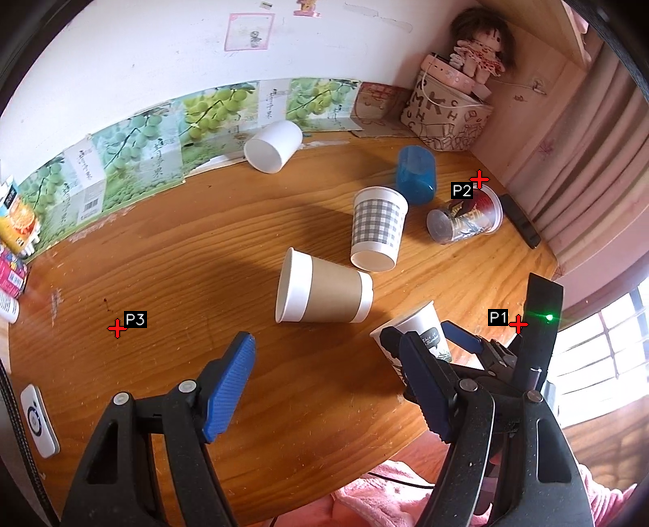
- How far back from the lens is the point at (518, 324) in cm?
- 31.8 cm.
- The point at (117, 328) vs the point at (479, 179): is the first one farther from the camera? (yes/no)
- No.
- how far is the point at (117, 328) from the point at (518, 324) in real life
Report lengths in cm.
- 57.1 cm.
